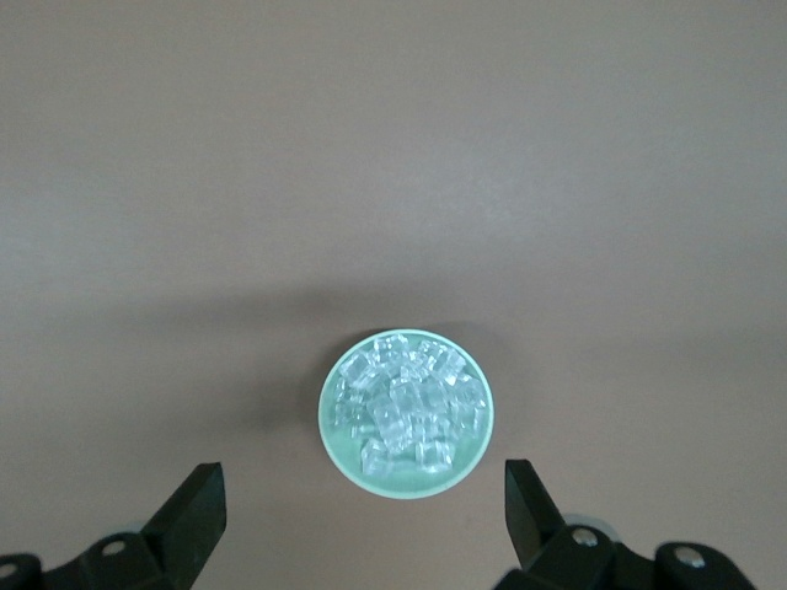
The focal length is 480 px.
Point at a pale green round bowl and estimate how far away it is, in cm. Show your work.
Position in the image: (413, 484)
Opposite edges: (319, 414), (493, 414)
Apparent size = 493 − 319 = 174 px
Real size ≈ 13.5 cm
Distance from the camera = focal length × real size / apparent size = 480 × 13.5 / 174 = 37.2 cm
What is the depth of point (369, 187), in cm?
39.7
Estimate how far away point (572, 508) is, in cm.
42.9
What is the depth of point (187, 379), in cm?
41.4
